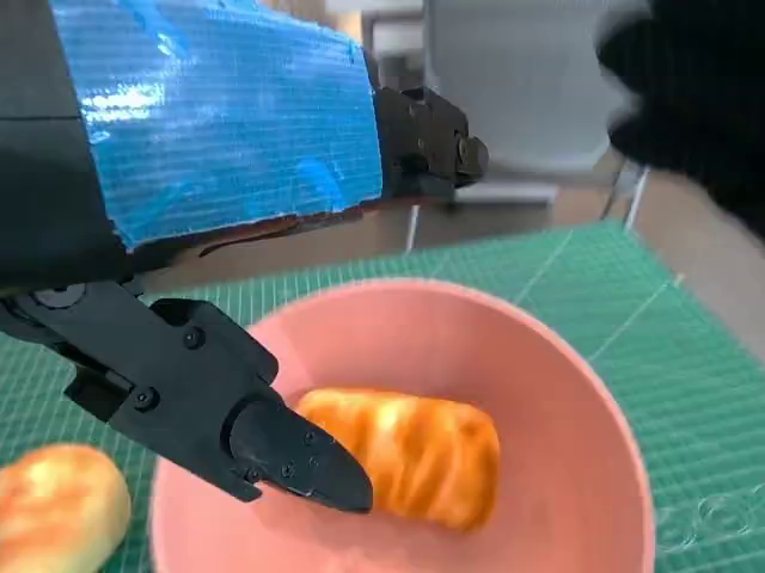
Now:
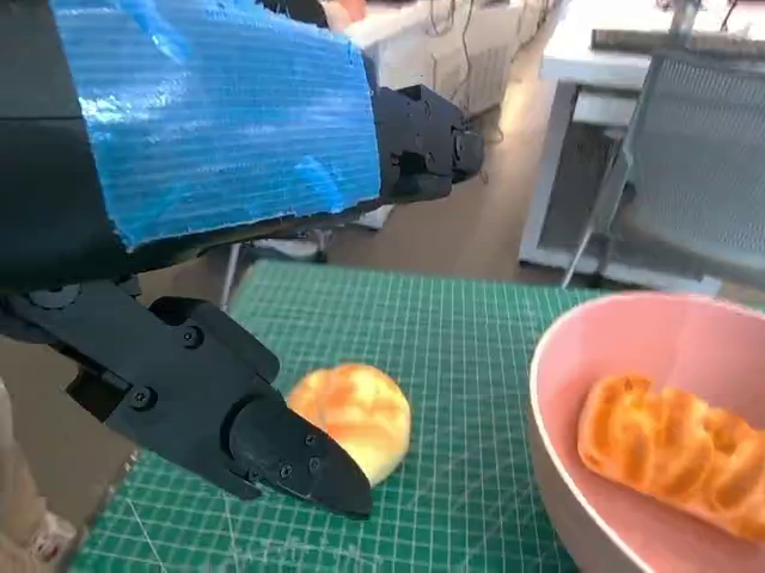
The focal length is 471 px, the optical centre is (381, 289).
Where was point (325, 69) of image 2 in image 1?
moved
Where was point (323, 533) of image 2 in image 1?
out of view
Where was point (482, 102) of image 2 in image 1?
hidden
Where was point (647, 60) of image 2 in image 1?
out of view
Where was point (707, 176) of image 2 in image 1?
[504, 89]
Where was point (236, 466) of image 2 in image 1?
on the gripper
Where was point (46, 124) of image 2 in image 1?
on the gripper
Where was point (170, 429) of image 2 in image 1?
on the gripper
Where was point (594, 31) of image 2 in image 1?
out of view
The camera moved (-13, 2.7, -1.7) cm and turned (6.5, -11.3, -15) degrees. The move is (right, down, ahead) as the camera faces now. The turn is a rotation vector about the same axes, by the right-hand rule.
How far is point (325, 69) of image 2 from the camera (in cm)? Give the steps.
In image 1: it moved, so can't triangulate
Depth ≈ 7.3 cm
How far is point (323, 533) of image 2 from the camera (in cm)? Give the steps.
In image 1: out of view, so can't triangulate
Depth ≈ 25.5 cm
